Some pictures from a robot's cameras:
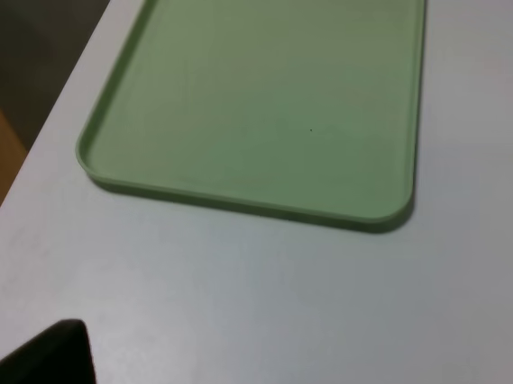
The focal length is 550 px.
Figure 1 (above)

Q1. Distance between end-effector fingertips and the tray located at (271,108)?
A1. 0.352 m.

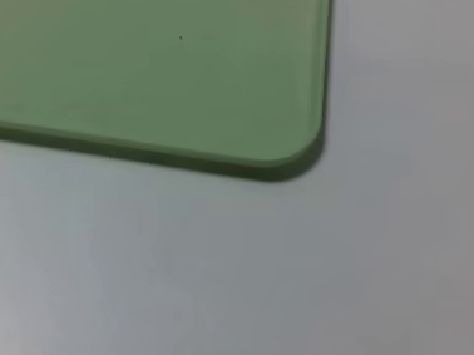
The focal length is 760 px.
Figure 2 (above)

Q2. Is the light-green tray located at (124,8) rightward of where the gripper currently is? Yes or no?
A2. No.

